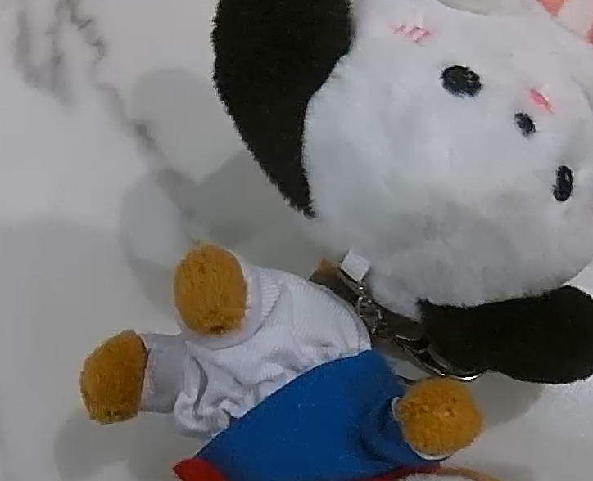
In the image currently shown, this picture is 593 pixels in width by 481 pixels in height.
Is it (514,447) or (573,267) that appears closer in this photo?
(573,267)

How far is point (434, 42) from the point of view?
101 mm

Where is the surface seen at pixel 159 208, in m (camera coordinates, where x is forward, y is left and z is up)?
(0.161, 0.036, 0.009)

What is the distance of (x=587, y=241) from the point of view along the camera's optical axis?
0.104 metres

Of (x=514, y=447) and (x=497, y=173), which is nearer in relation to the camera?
(x=497, y=173)

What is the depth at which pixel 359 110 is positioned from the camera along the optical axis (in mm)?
99

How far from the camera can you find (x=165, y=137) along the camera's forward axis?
17.0 cm

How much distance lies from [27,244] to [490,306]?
0.400 feet

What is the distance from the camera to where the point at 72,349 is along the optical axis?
146mm

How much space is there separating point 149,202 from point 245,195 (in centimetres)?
2.6

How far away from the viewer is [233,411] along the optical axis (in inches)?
4.08

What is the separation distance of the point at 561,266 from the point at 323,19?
60mm

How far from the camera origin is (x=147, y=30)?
0.189 meters

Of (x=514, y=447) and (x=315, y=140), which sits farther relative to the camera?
(x=514, y=447)

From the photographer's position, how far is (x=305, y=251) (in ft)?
0.504

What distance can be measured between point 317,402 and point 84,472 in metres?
0.070

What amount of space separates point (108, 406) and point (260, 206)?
7.3 cm

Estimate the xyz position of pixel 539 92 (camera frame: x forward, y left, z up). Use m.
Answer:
(0.099, -0.041, 0.027)

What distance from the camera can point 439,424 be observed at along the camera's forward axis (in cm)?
9.2

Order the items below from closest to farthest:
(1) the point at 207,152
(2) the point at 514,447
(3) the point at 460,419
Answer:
1. (3) the point at 460,419
2. (2) the point at 514,447
3. (1) the point at 207,152

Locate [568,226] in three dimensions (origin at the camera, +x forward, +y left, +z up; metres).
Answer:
(0.099, -0.047, 0.004)

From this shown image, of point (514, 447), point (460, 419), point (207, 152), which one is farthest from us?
point (207, 152)
